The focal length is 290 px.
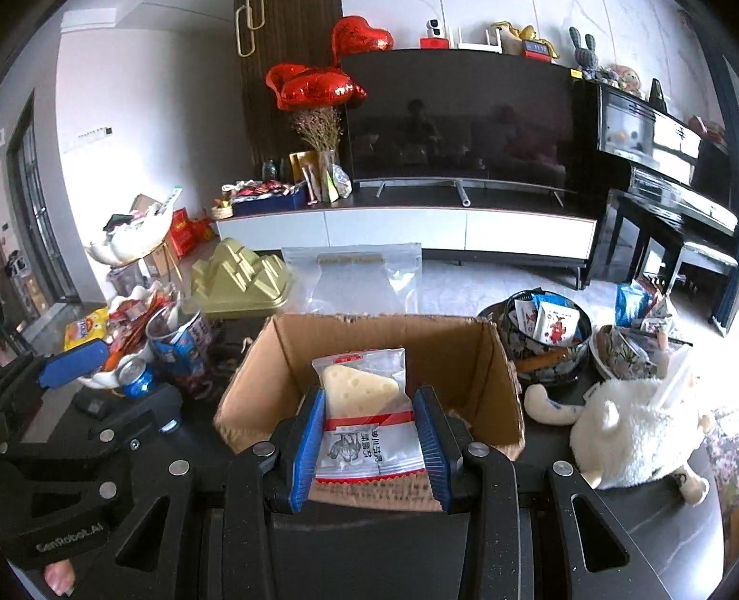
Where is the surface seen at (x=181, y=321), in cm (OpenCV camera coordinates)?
(-32.8, 3.4, 43.2)

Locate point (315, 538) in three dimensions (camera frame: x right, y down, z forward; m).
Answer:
(-0.058, 0.251, 0.230)

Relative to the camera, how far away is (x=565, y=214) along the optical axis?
1.09m

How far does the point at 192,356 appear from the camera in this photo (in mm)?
353

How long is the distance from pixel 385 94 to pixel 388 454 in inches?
59.98

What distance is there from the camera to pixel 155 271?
1.88 metres

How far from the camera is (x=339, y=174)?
139.8 cm

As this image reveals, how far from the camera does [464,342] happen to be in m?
0.29

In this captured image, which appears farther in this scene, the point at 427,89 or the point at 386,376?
the point at 427,89

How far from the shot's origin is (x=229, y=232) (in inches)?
56.39

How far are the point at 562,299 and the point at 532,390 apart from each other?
174mm

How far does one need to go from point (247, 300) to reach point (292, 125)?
1302mm

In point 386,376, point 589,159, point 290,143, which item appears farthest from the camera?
point 290,143

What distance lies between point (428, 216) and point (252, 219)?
0.86 m

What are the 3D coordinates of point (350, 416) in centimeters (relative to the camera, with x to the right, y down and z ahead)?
(-0.8, 4.8, 11.4)

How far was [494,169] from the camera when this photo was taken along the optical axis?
1309 millimetres

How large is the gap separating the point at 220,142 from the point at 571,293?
3.42 meters

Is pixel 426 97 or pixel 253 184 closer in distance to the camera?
pixel 426 97

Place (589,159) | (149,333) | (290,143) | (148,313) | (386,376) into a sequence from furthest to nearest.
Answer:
(290,143) > (589,159) > (148,313) > (149,333) > (386,376)

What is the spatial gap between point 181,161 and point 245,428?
2.87 m

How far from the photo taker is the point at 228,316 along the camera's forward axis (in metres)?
0.43

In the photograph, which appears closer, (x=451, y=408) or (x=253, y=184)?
(x=451, y=408)

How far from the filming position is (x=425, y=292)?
132.5 centimetres
